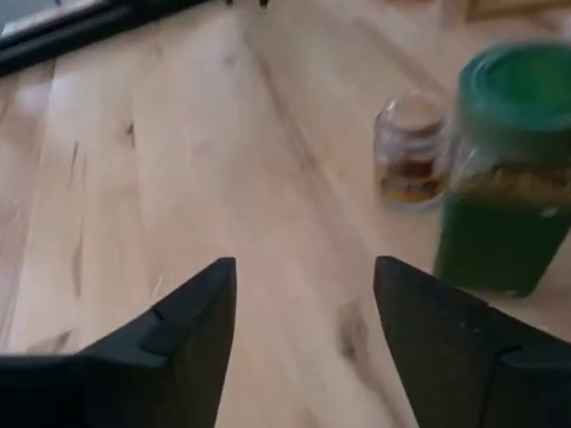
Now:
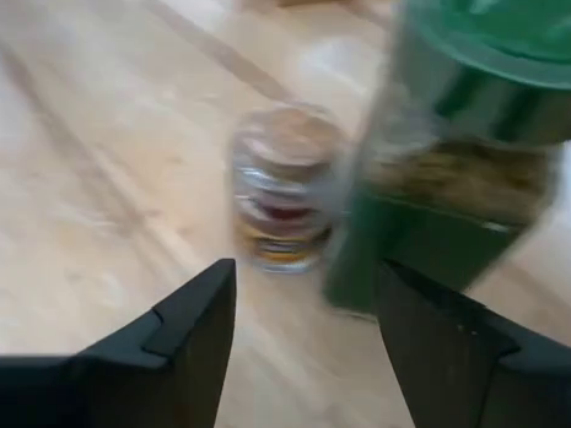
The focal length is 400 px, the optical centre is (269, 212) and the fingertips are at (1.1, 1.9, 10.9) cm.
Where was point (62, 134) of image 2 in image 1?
[281, 108]
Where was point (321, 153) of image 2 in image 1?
[430, 124]
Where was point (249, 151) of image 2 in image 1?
[387, 119]
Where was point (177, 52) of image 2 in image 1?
[370, 59]
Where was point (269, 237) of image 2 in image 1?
[397, 180]
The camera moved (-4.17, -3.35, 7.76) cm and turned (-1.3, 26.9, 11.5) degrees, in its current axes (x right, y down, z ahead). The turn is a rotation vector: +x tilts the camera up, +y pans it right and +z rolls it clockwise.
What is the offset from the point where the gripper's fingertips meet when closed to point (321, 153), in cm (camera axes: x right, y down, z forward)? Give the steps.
In image 1: (430, 124)
Lens distortion: small
Corrected for the turn = (430, 124) rotated by (1.3, -26.9, -11.5) degrees = (215, 110)
Disparity in x = 215 - 321 = -106 px
Pixels from centre = 215 - 269 = -54 px
Depth = (focal length * move right - pixels from centre * move ahead) / disparity = (400 * (-4.17) - (-54) * 7.76) / (-106) = (-1668 - (-419.04)) / (-106) = -1248.96 / (-106) = 11.8 cm
Right of the camera = (x - centre x) * depth / focal length = (321 - 269) * 11.8 / 400 = 1.5 cm
Down from the camera = (y - centre y) * depth / focal length = (153 - 212) * 11.8 / 400 = -1.7 cm
From the fingertips = (right, down, depth) - fingertips = (1.5, -1.7, 11.8) - (1.1, 1.9, 10.9) = (0.4, -3.6, 0.9) cm
Between the fingers? no
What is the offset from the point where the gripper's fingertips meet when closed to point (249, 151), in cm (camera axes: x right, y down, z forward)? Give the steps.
In image 1: (387, 119)
Lens distortion: small
Corrected for the turn = (387, 119) rotated by (1.3, -26.9, -11.5) degrees = (175, 108)
Disparity in x = 175 - 249 = -74 px
Pixels from centre = 175 - 269 = -94 px
Depth = (focal length * move right - pixels from centre * move ahead) / disparity = (400 * (-4.17) - (-94) * 7.76) / (-74) = (-1668 - (-729.44)) / (-74) = -938.56 / (-74) = 12.7 cm
Right of the camera = (x - centre x) * depth / focal length = (249 - 269) * 12.7 / 400 = -0.6 cm
Down from the camera = (y - centre y) * depth / focal length = (151 - 212) * 12.7 / 400 = -1.9 cm
From the fingertips = (right, down, depth) - fingertips = (-0.6, -1.9, 12.7) - (1.1, 1.9, 10.9) = (-1.7, -3.8, 1.8) cm
Between the fingers? no
